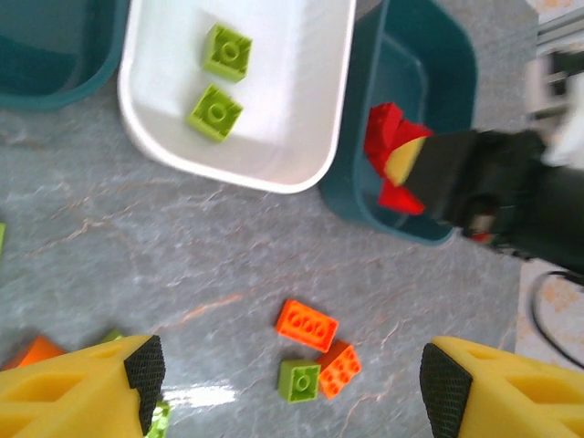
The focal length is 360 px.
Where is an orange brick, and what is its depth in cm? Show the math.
Location: (303, 324)
Endpoints: (300, 342), (313, 310)
Size in the image = √((313 − 300)² + (342 − 310)²) = 35 px
Actual size ≈ 3.2 cm
Distance = focal length × actual size / size in the image = 360 × 3.2 / 35 = 32.9 cm
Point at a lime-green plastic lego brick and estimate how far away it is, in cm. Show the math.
Location: (215, 114)
Endpoints: (203, 133), (228, 96)
Size in the image = √((228 − 203)² + (133 − 96)²) = 45 px
Actual size ≈ 3.5 cm
Distance = focal length × actual size / size in the image = 360 × 3.5 / 45 = 28.0 cm
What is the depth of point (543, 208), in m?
0.193
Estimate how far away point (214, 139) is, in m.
0.297
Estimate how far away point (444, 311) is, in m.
0.487
